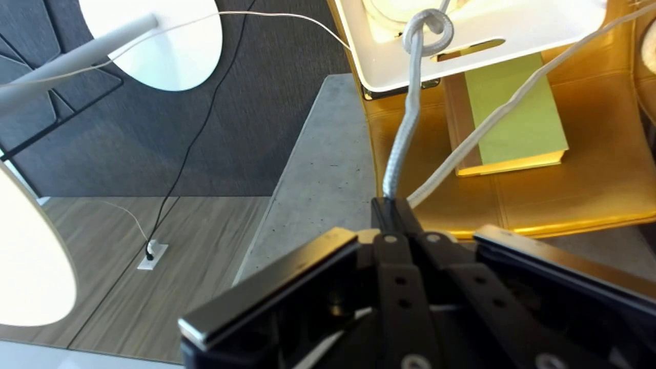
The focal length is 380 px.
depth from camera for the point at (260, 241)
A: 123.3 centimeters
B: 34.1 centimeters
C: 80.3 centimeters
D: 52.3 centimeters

C

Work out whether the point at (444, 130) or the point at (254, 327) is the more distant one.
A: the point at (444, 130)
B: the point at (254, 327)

A

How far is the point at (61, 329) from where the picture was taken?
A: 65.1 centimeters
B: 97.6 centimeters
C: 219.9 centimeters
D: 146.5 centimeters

D

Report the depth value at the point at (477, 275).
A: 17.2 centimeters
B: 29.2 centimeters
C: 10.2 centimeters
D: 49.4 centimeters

C

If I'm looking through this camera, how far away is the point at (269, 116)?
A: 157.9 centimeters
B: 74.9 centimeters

A

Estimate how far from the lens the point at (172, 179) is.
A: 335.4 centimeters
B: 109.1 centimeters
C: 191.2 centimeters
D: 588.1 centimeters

C

